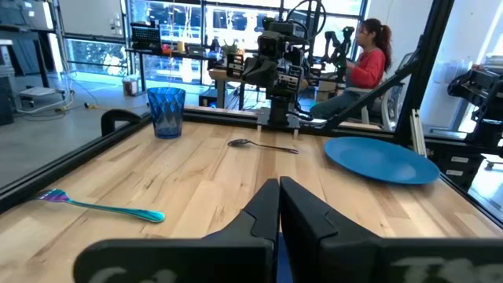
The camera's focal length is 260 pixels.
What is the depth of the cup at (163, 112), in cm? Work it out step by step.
Physical size ≈ 7.2 cm
Edges: (151, 112), (182, 112)
Size in the image = 182 - 151 = 31 px
Depth = focal length * physical size / size in the image = 260 * 7.2 / 31 = 60.4 cm
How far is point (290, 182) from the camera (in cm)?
10.0
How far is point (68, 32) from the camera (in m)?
4.240
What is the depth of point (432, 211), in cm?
42.7
